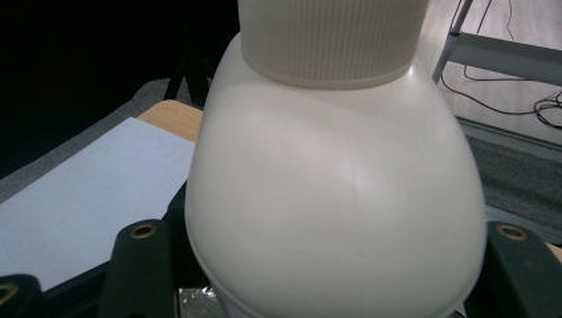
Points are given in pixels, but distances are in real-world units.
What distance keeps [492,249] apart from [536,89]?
2140mm

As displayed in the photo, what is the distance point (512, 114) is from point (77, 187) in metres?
1.86

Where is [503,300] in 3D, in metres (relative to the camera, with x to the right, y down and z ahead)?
(0.049, 0.031, 0.062)

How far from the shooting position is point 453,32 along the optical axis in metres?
1.29

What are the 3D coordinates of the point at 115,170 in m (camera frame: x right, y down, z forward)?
(-0.227, 0.015, 0.396)

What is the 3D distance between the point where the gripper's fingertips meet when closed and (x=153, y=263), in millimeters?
61

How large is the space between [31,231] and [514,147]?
169.5cm

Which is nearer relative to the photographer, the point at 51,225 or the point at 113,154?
the point at 51,225

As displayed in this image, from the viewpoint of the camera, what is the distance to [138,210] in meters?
0.35

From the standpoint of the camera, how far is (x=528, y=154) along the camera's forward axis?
1287 mm

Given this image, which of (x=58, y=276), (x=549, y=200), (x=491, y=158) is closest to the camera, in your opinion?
(x=58, y=276)

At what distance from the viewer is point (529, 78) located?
1300 millimetres

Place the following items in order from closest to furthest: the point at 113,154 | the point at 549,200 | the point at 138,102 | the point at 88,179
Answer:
the point at 88,179, the point at 113,154, the point at 549,200, the point at 138,102

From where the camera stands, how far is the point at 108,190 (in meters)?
0.37

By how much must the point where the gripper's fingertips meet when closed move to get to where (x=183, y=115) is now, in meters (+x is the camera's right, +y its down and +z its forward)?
(-0.180, -0.086, 0.399)

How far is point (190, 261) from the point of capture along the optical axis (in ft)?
0.27

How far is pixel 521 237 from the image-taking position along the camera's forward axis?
7.5 cm

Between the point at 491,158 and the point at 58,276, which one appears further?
the point at 491,158

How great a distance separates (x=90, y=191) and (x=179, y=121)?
0.599ft

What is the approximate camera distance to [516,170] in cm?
122.5

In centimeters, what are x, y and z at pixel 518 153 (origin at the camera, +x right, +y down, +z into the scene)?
(108.4, -3.0, 129.2)

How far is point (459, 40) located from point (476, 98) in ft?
1.43

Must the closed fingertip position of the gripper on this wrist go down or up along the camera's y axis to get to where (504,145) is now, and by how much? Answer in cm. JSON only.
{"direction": "up", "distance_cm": 7.6}

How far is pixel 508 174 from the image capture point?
1.21 meters

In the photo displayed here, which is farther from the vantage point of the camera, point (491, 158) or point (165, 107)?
point (491, 158)

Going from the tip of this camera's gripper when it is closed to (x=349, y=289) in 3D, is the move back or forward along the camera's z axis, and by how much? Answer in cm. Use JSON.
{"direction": "back", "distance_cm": 5.6}

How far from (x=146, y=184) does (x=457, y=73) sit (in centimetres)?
195.6
